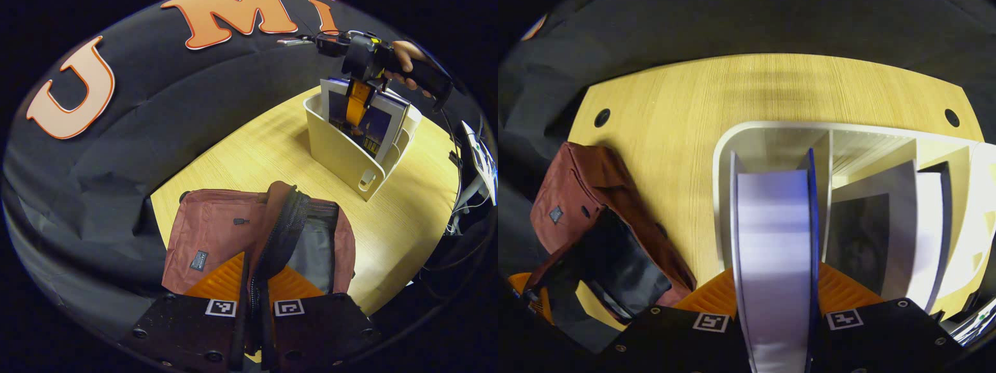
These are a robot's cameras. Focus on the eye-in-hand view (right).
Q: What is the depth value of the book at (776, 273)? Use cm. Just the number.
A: 8.7
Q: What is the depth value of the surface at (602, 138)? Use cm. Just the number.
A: 37.8
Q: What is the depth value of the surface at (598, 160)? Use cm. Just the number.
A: 28.2
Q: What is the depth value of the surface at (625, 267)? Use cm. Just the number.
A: 29.3
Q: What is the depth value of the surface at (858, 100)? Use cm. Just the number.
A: 31.7
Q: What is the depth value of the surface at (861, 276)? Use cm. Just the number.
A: 12.9
